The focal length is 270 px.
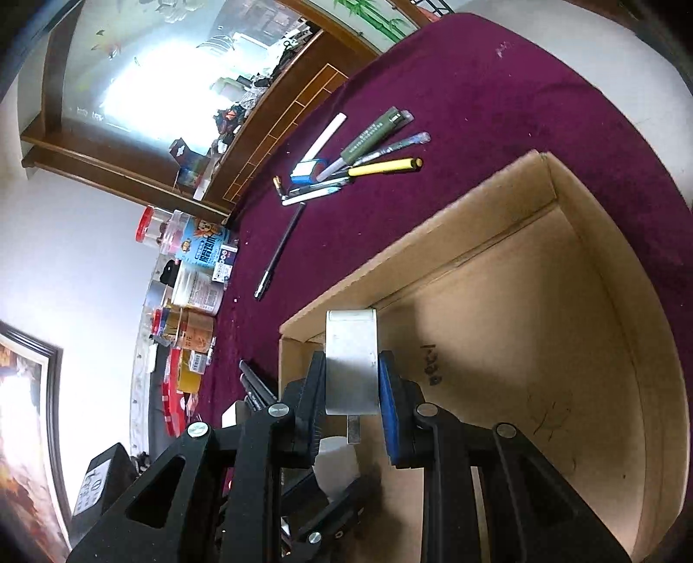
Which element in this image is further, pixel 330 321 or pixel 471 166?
pixel 471 166

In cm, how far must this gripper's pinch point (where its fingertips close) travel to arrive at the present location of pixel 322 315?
5.3

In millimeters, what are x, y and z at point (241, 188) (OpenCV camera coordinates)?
(-580, -561, 1275)

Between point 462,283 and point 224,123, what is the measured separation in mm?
1310

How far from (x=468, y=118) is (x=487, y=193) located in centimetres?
12.1

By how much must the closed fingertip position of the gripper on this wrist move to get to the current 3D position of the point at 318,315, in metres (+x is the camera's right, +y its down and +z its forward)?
(-0.020, -0.022, 0.044)

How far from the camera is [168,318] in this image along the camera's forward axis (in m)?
0.439

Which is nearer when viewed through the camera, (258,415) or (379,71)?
(258,415)

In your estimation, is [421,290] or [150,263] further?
[150,263]

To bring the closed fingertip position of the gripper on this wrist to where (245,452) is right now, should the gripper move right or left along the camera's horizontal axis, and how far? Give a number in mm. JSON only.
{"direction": "left", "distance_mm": 28}

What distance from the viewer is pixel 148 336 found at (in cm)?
135.5

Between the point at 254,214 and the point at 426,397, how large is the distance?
19.61 inches

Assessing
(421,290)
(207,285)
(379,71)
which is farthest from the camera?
(207,285)

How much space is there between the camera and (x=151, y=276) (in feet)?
4.844

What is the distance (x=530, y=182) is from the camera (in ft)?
0.277

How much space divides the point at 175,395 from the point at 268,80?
4.443 ft

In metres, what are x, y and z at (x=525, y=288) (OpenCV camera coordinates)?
(0.081, -0.002, 0.103)

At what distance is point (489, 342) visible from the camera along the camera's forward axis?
0.362 feet

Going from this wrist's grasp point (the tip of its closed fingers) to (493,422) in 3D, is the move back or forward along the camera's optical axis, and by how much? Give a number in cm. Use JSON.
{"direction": "back", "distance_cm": 3.4}

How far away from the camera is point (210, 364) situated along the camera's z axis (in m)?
0.477

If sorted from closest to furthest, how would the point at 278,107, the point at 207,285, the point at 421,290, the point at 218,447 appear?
1. the point at 218,447
2. the point at 421,290
3. the point at 207,285
4. the point at 278,107

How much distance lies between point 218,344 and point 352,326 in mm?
427

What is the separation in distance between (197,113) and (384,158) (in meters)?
1.406

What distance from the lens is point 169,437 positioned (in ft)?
3.510

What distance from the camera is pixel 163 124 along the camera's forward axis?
3.348ft

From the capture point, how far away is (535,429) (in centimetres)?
7.9

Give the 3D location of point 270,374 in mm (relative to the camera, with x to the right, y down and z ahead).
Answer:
(-86, 91, 276)
